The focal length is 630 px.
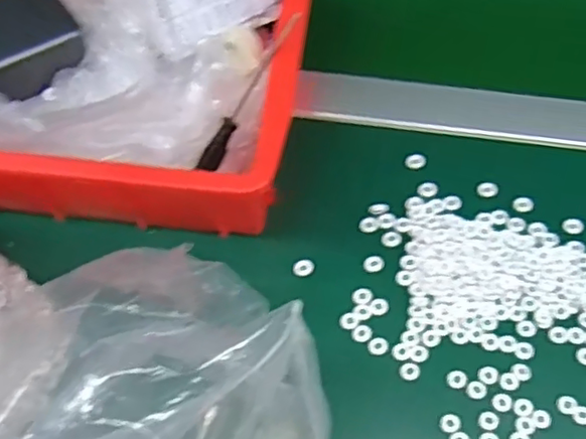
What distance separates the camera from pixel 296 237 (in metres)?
0.426

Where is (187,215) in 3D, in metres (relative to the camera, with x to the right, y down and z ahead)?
(-0.067, -0.002, 0.409)

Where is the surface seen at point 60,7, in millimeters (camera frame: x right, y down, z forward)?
(-156, -142, 441)

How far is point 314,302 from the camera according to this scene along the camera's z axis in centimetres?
40.5

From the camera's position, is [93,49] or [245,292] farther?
[93,49]

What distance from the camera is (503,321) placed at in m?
0.394

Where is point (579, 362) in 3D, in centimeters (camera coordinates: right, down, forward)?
(17.8, 8.9, 38.2)

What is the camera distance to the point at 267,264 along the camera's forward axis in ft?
1.365

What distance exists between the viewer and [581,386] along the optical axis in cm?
37.6

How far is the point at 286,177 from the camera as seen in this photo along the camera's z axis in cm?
44.6

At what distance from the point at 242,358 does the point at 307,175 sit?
0.630ft

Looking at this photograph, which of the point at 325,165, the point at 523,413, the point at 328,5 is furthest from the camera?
the point at 328,5

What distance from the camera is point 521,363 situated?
1.252 feet

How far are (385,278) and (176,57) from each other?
0.691ft

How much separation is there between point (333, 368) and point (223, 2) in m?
0.260

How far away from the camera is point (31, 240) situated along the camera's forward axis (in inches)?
16.98

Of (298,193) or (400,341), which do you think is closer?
(400,341)

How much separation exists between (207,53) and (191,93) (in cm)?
2.9

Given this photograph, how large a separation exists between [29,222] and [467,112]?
37.2 centimetres

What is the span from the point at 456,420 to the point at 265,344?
0.502ft

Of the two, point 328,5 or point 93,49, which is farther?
point 328,5

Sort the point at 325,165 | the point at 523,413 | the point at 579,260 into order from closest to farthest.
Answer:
the point at 523,413 < the point at 579,260 < the point at 325,165

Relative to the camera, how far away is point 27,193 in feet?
1.363
